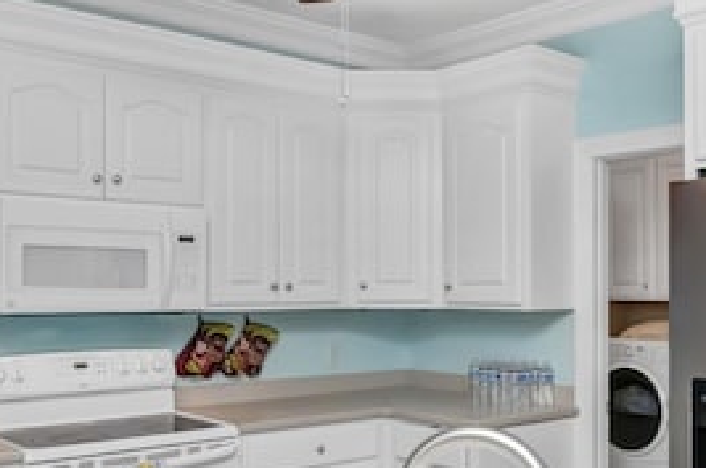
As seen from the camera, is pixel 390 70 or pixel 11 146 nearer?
pixel 11 146

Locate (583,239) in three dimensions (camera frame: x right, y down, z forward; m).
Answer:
(0.97, 0.02, 3.67)

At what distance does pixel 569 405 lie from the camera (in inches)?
142

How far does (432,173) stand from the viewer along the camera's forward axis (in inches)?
153

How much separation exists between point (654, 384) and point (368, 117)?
6.27 feet

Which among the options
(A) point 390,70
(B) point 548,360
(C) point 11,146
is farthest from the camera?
(A) point 390,70

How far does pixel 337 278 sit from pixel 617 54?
4.88 ft

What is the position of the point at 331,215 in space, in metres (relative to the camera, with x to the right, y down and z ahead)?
(-0.08, -0.07, 3.88)

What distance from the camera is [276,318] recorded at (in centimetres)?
406

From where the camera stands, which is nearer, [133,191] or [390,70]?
[133,191]

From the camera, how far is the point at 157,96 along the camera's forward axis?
346 centimetres

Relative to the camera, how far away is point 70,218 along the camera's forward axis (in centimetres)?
324

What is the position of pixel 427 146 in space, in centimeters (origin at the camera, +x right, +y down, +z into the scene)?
(33, -37, 391)

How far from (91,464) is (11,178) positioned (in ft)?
3.25

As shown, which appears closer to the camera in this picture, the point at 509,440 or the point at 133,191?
the point at 509,440

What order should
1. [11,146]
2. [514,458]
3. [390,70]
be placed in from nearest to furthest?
[514,458]
[11,146]
[390,70]

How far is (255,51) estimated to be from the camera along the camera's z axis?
3653mm

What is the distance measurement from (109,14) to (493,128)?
1.54 meters

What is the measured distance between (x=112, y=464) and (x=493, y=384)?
1678mm

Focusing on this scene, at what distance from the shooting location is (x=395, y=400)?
391 cm

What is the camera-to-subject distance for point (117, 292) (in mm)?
3316

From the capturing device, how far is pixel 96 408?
3.40m

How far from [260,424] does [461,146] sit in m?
1.43
